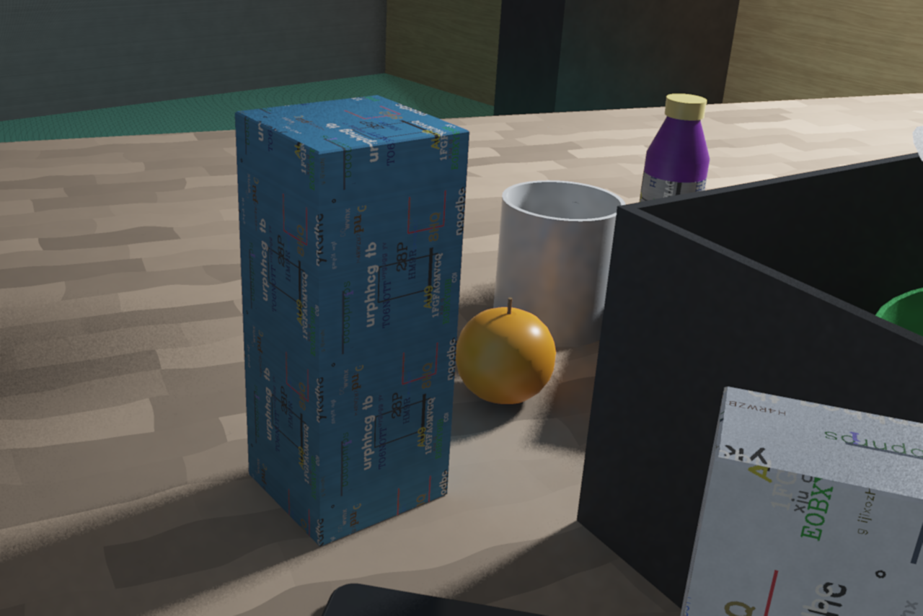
Is pixel (632,415) more in the foreground than the mug near (557,255)? Yes or no?
Answer: yes
farther from camera: pixel (857,539) than pixel (525,613)? Yes or no?
Answer: no
Distance of the mug near (557,255) relative to the box near (350,306)?
Answer: roughly 10.0 in
What's the depth to the box near (350,306)?
Answer: roughly 17.2 in
Find the difference in distance from the camera, pixel (65,123) versus pixel (636,128).
Answer: roughly 92.7 in
